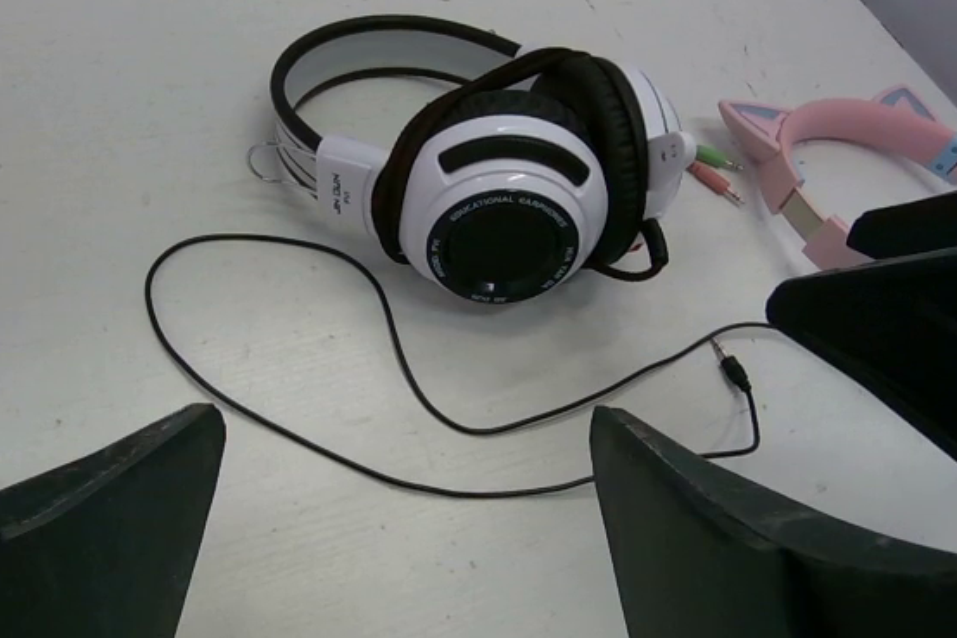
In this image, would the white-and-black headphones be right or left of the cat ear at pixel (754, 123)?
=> left
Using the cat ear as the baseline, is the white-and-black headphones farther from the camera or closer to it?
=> closer
